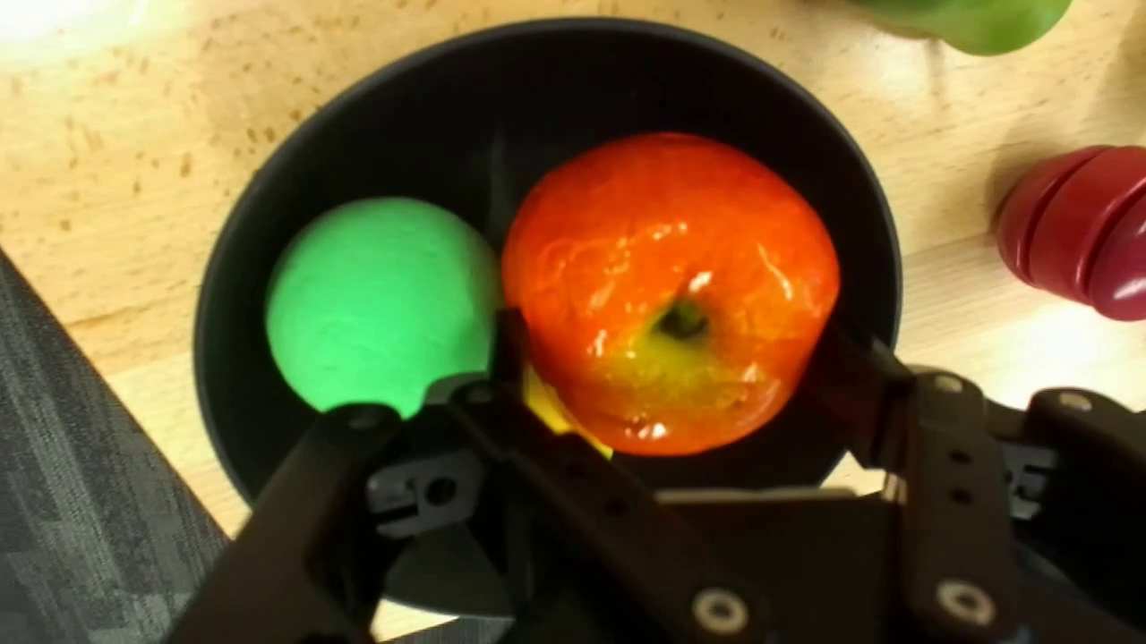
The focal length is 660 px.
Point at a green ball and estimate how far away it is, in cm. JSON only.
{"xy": [381, 300], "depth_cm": 14.3}
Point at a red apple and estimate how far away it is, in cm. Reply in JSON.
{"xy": [667, 232], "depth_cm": 13.6}
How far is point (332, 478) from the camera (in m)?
0.096
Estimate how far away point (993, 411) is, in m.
0.119
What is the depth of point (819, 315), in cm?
14.6
